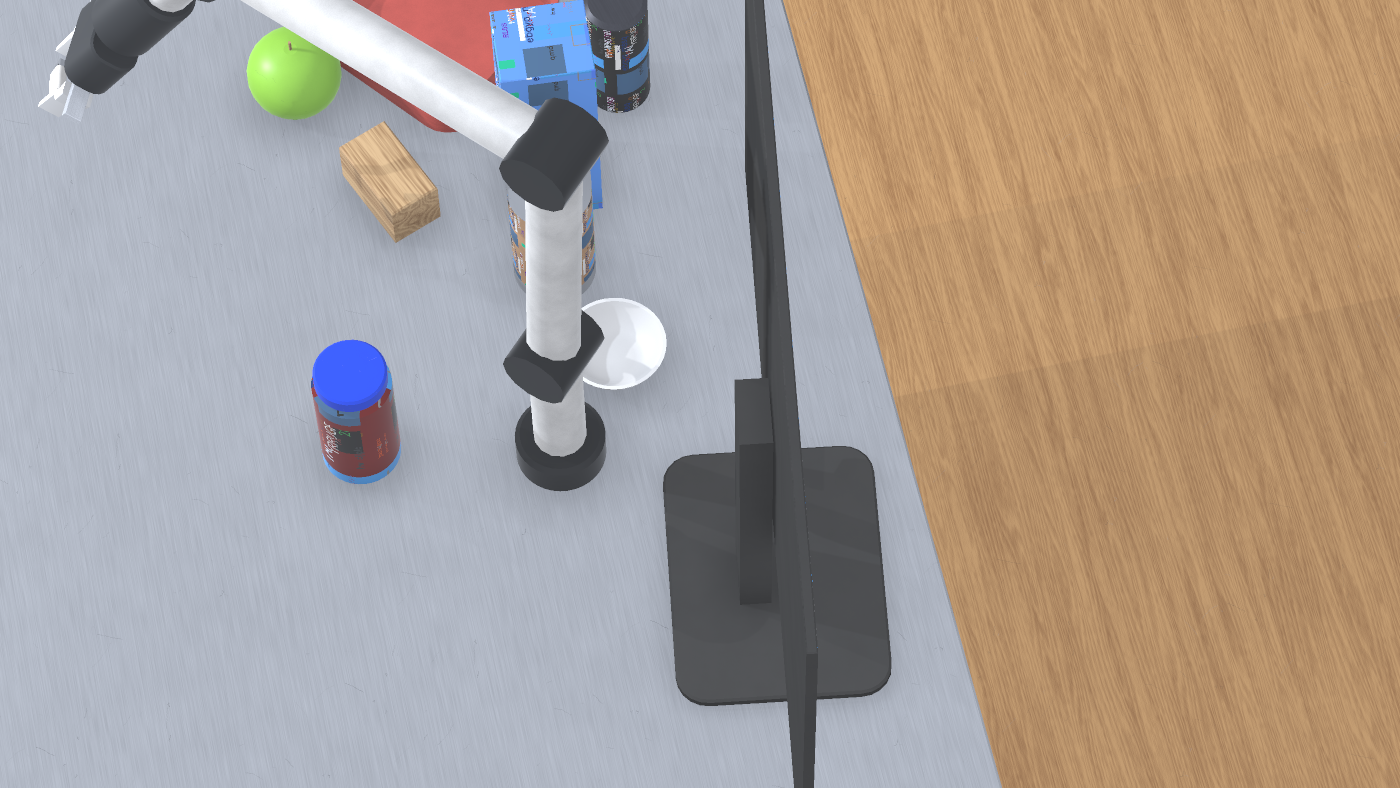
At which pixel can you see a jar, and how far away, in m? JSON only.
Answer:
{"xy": [356, 412], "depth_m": 3.617}

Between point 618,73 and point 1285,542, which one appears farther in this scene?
point 1285,542

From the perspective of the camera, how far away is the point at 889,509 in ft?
12.16

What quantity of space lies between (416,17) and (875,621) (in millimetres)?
688

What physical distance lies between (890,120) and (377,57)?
1.52 metres

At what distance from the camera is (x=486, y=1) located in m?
3.94

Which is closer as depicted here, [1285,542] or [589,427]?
[589,427]

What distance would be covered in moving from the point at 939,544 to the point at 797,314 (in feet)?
2.79

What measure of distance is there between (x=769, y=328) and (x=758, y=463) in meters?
0.11

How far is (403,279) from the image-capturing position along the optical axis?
3813mm

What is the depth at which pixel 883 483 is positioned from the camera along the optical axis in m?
3.72

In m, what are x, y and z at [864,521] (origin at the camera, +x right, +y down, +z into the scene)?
(0.131, 0.102, 3.691)

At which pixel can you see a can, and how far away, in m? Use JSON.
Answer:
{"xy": [620, 52], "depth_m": 3.802}

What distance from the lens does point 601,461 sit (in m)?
3.71

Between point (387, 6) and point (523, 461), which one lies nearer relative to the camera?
point (523, 461)

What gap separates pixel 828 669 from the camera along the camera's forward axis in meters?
3.63

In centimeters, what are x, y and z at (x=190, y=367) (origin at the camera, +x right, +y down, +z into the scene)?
(-41.6, -2.2, 377.5)

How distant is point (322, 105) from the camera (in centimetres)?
385.5

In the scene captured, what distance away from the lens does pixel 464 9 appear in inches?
154.93
